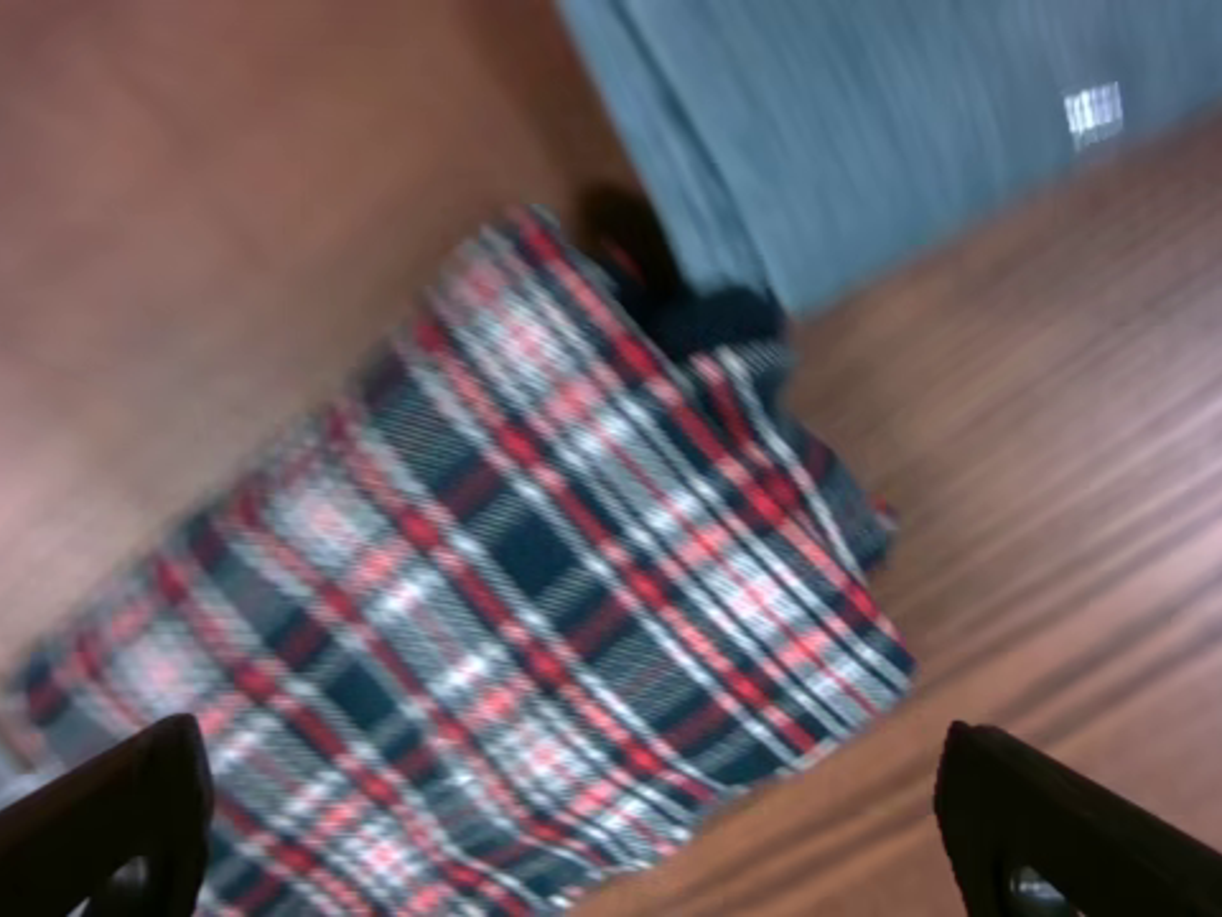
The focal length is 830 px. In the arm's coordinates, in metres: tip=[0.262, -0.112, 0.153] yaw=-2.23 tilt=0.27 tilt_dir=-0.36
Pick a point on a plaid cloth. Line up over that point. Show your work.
Plaid cloth: at (507, 625)
Spot straight below the gripper: (633, 516)
Error right in the image ≈ -0.033 m
Error up in the image ≈ -0.031 m
Image right, in the arm's axes = (cos(yaw), sin(yaw)) = (cos(-2.23), sin(-2.23)) = (-0.612, -0.790)
Image up, in the arm's axes = (-sin(yaw), cos(yaw)) = (0.790, -0.612)
Move = error right × image right + error up × image up = -0.033 × (-0.612, -0.790) + (-0.031) × (0.790, -0.612) = (-0.004, 0.045) m
New position = tip + move = (0.262, -0.112) + (-0.004, 0.045) = (0.258, -0.067) m
Distance to move = √((-0.004)² + 0.045²) = 0.045 m
Lined up to begin with (within 0.02 m)? 0.045 ≥ 0.02, so no
